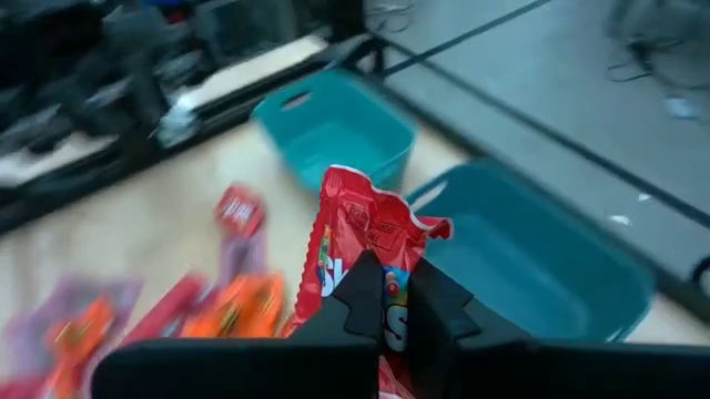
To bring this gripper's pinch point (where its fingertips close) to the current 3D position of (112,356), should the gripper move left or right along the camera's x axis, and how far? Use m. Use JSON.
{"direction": "left", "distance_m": 0.035}

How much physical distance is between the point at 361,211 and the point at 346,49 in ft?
2.048

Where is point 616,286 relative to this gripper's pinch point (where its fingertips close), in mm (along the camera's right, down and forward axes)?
(213, 55, 199)

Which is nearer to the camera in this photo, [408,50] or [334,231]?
[334,231]

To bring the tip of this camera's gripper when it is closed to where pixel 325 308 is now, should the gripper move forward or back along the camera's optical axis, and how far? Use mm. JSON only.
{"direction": "back", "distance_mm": 39}

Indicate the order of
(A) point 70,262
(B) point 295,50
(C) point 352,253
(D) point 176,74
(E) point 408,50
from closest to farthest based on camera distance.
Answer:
(C) point 352,253
(D) point 176,74
(A) point 70,262
(B) point 295,50
(E) point 408,50

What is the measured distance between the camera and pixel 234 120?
58.7 centimetres

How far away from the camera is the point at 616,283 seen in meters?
0.307

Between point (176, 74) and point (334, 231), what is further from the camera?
point (176, 74)

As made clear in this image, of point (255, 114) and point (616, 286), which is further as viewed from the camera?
point (255, 114)

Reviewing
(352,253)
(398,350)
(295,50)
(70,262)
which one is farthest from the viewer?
(295,50)

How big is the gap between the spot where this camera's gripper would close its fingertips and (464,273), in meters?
0.301

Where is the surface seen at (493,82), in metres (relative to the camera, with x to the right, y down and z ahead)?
(0.767, -0.677, 2.024)

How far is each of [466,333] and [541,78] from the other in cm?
231.0

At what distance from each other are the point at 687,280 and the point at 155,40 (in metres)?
0.560

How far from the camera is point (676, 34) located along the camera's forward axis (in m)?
2.063

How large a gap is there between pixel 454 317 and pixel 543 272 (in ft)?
1.172

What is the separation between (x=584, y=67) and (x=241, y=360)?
2.518m

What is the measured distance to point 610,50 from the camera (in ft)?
6.954

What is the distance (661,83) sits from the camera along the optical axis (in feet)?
6.153

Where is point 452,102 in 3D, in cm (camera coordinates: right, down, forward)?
(51.0, -53.8, 193.7)

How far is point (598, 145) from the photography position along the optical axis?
163.5cm

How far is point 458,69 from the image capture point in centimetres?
214.1

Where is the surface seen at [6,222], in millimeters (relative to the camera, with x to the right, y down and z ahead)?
(-467, 27, 473)

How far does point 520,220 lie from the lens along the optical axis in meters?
0.372

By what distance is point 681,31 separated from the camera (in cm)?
204.4

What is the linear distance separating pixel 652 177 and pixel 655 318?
150.4 centimetres
